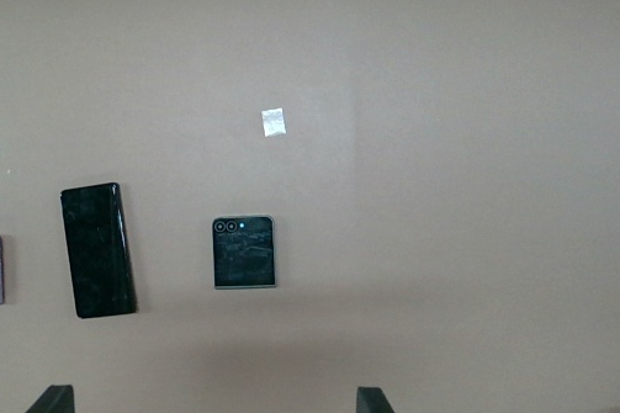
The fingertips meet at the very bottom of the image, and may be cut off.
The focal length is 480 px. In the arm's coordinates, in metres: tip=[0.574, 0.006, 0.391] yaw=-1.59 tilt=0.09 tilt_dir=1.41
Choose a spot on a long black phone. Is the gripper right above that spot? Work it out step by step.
Long black phone: pixel (99, 255)
Going straight down, the gripper lands at: (267, 244)
Gap right in the image ≈ -0.202 m
Gap up in the image ≈ -0.012 m
Image right, in the arm's axes = (cos(yaw), sin(yaw)) = (cos(-1.59), sin(-1.59)) = (-0.019, -1.000)
Image up, in the arm's axes = (-sin(yaw), cos(yaw)) = (1.000, -0.019)
Move = gap right × image right + gap up × image up = -0.202 × (-0.019, -1.000) + (-0.012) × (1.000, -0.019) = (-0.008, 0.202) m
New position = tip + move = (0.574, 0.006) + (-0.008, 0.202) = (0.566, 0.208) m
Distance to move = √((-0.008)² + 0.202²) = 0.202 m
Lined up (within 0.02 m)? 0.202 ≥ 0.02, so no
